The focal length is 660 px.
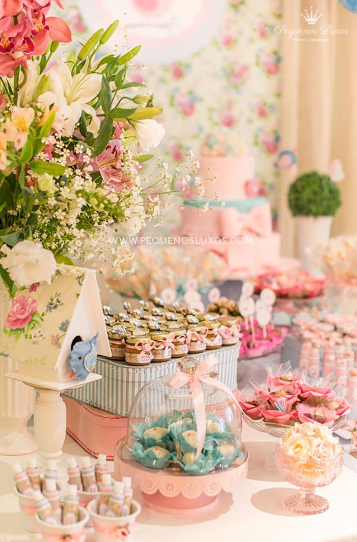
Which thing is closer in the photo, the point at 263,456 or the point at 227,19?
the point at 263,456

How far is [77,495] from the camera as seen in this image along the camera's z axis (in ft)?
3.31

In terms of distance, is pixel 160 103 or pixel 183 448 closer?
pixel 183 448

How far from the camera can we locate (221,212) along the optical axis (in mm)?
3104

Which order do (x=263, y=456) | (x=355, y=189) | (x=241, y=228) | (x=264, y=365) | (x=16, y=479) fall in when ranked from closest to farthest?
(x=16, y=479), (x=263, y=456), (x=264, y=365), (x=241, y=228), (x=355, y=189)

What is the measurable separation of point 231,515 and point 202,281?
4.95 feet

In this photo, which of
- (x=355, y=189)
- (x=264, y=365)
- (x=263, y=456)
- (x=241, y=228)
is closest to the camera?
(x=263, y=456)

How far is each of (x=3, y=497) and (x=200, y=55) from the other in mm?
3785

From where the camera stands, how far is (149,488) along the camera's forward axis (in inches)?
44.4

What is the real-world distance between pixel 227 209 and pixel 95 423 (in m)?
1.86

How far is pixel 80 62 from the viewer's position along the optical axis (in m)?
1.34

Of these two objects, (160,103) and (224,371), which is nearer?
(224,371)

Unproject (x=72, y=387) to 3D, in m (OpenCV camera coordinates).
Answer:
(-0.19, 0.21, 1.18)

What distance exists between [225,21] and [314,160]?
3.67ft

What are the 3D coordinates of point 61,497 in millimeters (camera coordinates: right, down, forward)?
(-182, 353, 1032)

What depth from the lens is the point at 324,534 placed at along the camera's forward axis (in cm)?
110

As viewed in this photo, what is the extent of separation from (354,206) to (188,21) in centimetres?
164

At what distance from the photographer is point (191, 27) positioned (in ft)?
14.4

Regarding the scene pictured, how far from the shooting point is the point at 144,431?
1.22 m

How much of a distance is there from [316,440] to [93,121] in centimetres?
72

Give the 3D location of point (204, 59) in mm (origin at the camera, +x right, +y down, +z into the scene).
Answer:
(175, -1427, 4484)

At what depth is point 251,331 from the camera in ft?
7.15

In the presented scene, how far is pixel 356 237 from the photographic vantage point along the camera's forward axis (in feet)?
9.87
